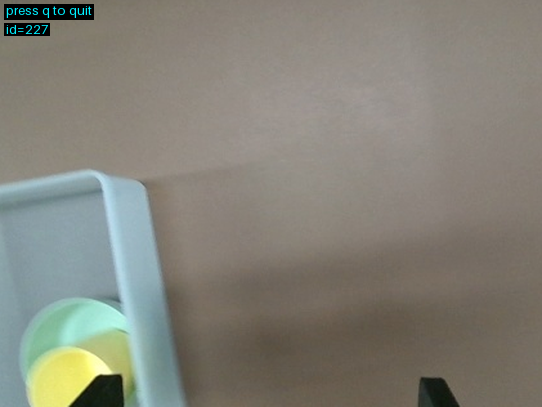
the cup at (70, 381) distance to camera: 439 mm.
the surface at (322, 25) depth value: 477 mm.
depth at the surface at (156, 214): 514 mm.
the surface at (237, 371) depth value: 514 mm.
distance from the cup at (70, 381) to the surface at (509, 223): 423 mm.
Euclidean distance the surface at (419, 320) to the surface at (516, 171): 172 mm.
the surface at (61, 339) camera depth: 530 mm.
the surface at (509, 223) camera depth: 465 mm.
